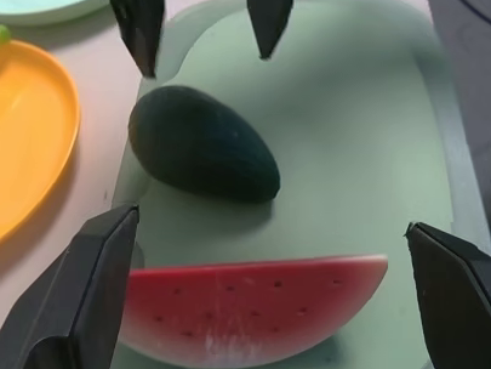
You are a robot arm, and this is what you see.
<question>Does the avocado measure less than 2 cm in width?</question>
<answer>no</answer>
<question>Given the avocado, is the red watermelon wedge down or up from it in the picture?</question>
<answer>down</answer>
